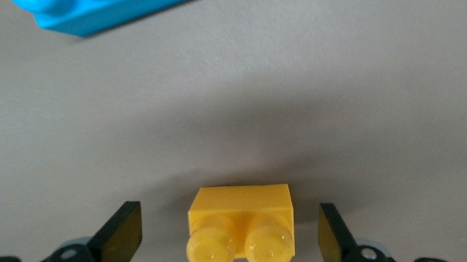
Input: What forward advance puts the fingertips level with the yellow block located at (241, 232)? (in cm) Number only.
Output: 1.2
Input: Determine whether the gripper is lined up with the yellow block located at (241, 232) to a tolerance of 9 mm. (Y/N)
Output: N
